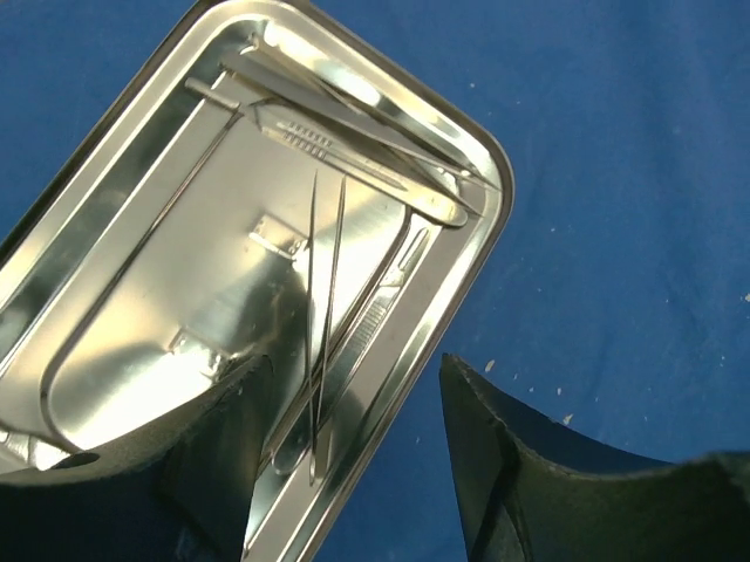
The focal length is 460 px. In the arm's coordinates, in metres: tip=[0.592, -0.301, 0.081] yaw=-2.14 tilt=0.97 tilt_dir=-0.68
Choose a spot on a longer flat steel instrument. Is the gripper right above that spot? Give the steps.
Longer flat steel instrument: at (350, 149)
Spot straight below the gripper: (343, 354)
Error right in the image ≈ 0.001 m
Error up in the image ≈ 0.091 m
Image right, in the arm's axes = (cos(yaw), sin(yaw)) = (cos(-2.14), sin(-2.14)) = (-0.539, -0.842)
Image up, in the arm's axes = (-sin(yaw), cos(yaw)) = (0.842, -0.539)
Move = error right · image right + error up · image up = 0.001 · (-0.539, -0.842) + 0.091 · (0.842, -0.539) = (0.076, -0.050) m
Goal = tip + move = (0.592, -0.301) + (0.076, -0.050) = (0.668, -0.351) m
Distance to move = √(0.076² + (-0.050)²) = 0.091 m
Lined up (within 0.02 m)? 0.091 ≥ 0.02, so no
